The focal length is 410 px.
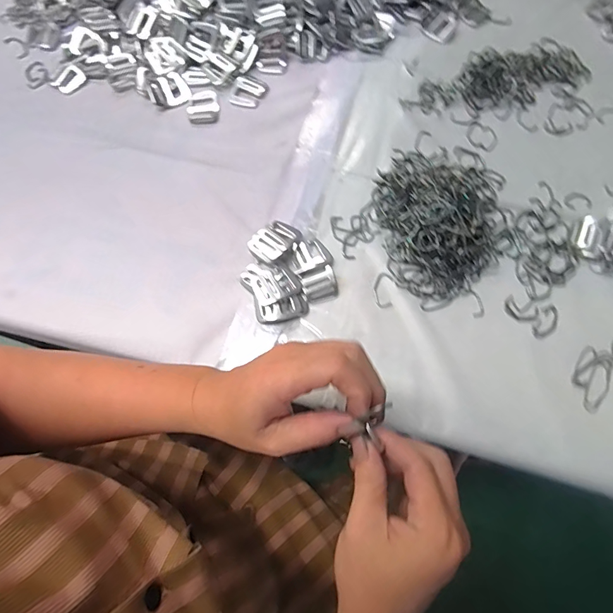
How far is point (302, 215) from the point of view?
1.468ft

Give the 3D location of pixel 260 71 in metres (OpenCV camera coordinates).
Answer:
(-0.057, -0.294, 0.506)

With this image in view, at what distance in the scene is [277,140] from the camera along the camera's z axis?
479mm

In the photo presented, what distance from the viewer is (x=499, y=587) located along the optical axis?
1114 millimetres

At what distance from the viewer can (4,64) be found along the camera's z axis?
0.529 metres

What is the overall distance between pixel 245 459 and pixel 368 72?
496 millimetres

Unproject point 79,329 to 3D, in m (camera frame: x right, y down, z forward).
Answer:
(-0.231, 0.023, 0.413)

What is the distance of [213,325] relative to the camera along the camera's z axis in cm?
41.2

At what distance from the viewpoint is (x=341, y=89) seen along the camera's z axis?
0.497 metres

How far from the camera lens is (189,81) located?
19.79 inches

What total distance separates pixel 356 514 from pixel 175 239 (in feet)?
1.089

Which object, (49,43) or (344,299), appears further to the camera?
(49,43)

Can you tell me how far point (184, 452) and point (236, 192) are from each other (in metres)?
0.283

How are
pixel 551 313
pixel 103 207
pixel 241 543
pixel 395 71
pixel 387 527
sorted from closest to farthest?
pixel 387 527 < pixel 241 543 < pixel 551 313 < pixel 103 207 < pixel 395 71

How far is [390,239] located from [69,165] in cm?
38.3

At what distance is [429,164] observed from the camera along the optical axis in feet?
1.510

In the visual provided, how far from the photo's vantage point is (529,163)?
0.459 m

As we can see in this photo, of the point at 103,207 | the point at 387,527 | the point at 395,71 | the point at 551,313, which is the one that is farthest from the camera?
the point at 395,71

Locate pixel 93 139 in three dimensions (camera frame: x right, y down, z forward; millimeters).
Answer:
(-254, -199, 482)

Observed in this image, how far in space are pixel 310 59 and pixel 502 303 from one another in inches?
14.98

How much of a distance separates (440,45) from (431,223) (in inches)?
11.19

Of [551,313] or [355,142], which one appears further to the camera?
[355,142]

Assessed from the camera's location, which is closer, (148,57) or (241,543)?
(241,543)
